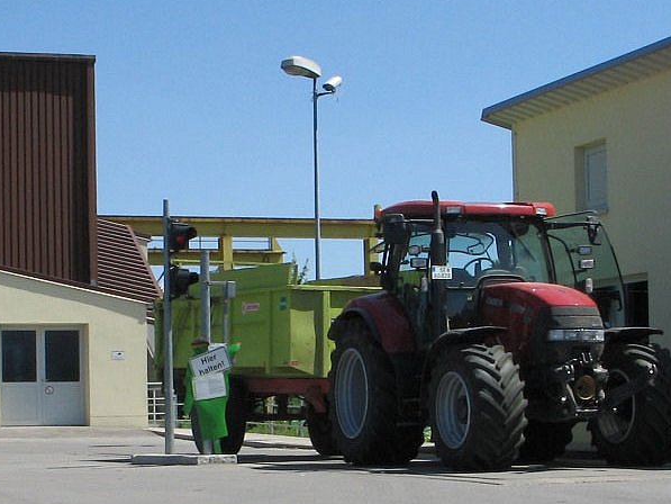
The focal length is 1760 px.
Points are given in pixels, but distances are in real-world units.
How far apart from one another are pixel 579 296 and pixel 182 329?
634cm

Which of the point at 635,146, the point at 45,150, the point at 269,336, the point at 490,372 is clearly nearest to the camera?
the point at 490,372

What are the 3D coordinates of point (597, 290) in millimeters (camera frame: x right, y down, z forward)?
(2348, 349, 16130)

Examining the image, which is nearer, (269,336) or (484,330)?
(484,330)

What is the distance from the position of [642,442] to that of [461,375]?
1.93 metres

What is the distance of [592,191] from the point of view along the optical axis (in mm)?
23169

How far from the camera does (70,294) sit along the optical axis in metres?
29.8

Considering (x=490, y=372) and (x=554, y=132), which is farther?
(x=554, y=132)

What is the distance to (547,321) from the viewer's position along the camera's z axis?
14.6m

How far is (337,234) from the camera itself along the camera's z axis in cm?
4864

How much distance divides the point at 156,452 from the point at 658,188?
22.0ft

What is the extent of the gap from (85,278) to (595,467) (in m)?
16.0

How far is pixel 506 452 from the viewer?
1423cm

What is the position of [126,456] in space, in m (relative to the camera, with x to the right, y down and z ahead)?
(-2.40, 2.34, 20.13)

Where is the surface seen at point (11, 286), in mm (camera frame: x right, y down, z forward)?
(-5447, 579, 29384)

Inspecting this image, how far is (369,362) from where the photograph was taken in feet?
52.3

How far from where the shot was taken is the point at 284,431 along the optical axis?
28.5m

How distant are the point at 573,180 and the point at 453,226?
7.62 metres

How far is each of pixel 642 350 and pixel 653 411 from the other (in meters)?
0.54

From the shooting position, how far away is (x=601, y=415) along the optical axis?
50.6ft

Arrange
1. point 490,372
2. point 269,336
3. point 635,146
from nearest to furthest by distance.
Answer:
1. point 490,372
2. point 269,336
3. point 635,146

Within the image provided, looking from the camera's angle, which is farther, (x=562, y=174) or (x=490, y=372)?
(x=562, y=174)

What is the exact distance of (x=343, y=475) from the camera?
582 inches
